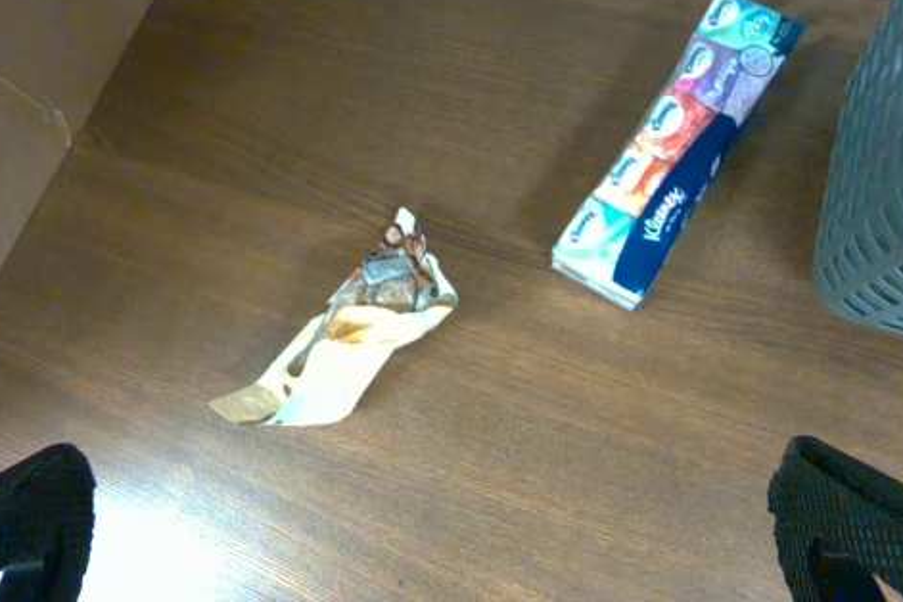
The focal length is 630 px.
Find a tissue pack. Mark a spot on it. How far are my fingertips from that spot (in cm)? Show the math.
Where the fingertips would meet: at (455, 479), depth ≈ 9.5 cm
Tissue pack: at (671, 150), depth ≈ 46.8 cm
Forward = object depth - fingertip depth = 46.8 - 9.5 = 37.3 cm
Right of the fingertips ≈ 15.9 cm
Down from the fingertips ≈ -11.5 cm
Distance = √(forward² + right² + down²) = √(37.3² + 15.9² + (-11.5)²) = 42.1 cm
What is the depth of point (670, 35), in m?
0.568
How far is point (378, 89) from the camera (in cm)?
59.2
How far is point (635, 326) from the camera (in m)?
0.488
